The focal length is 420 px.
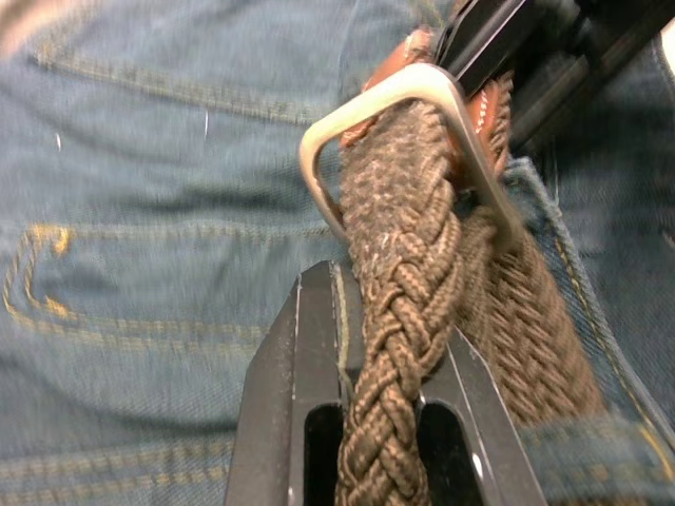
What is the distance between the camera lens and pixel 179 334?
0.130m

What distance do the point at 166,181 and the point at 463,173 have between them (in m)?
0.130

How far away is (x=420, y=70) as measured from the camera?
85 millimetres

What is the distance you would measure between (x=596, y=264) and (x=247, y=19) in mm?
205

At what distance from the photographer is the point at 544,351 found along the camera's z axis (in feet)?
0.291

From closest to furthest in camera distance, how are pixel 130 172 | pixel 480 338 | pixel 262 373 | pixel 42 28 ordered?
pixel 262 373, pixel 480 338, pixel 130 172, pixel 42 28

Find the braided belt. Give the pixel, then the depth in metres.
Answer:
(406, 348), 0.062 metres

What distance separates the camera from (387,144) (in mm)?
91

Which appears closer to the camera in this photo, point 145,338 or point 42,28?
point 145,338

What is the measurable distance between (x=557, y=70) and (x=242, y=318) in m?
0.116

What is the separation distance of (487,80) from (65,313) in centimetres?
14.5

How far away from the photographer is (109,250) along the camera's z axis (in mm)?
152

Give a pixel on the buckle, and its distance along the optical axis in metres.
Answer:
(424, 80), 0.083 metres

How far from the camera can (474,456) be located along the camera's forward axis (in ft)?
0.179

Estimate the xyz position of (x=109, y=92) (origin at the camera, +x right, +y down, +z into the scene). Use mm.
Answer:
(-113, -80, 207)

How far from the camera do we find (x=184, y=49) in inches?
8.63

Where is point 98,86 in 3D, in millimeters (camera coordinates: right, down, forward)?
(-119, -83, 209)

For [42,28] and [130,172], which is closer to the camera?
[130,172]

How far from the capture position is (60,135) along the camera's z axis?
0.192 metres
